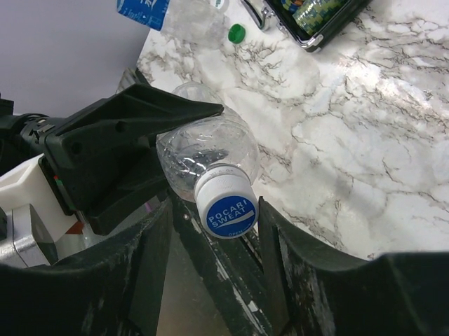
distance from camera to the green cap = 0.464 metres.
the bottle at <209, 155> - width = 0.058 metres.
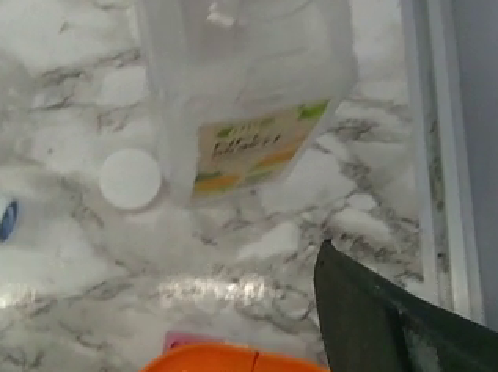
distance from camera to the bottle at <242, 0> = 0.183 metres.
the white cap at <131, 173> - width = 0.037 metres.
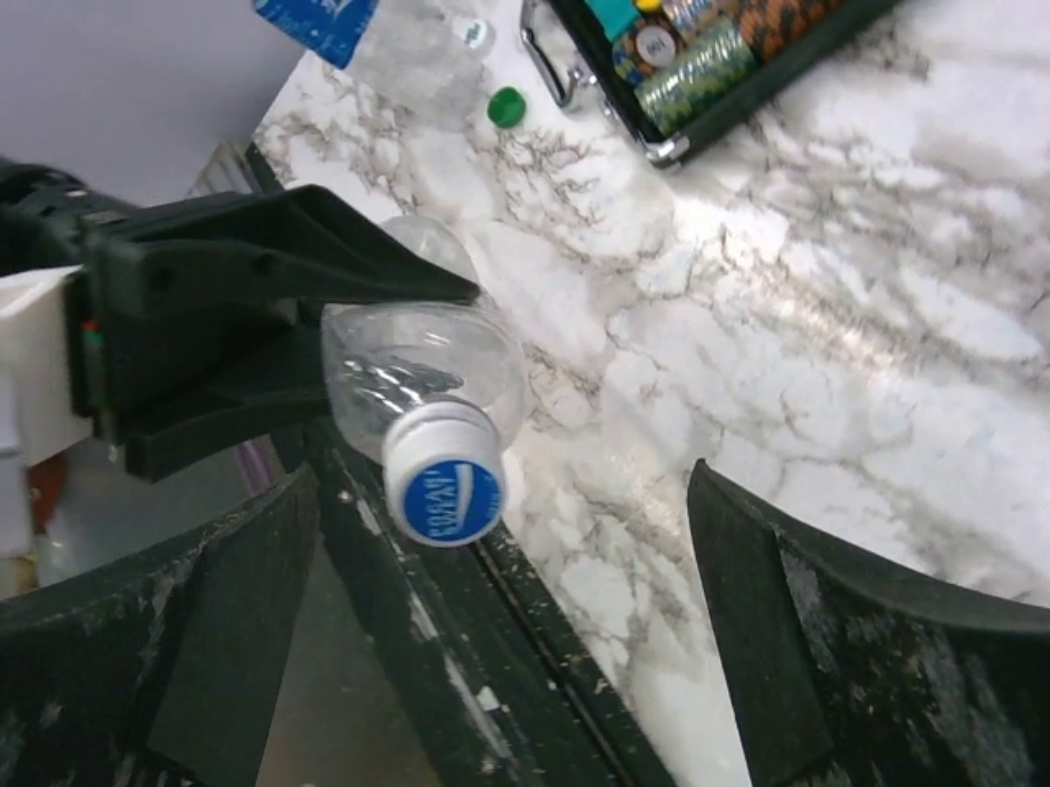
distance from camera to the bottle at <429, 384> = 0.185 metres.
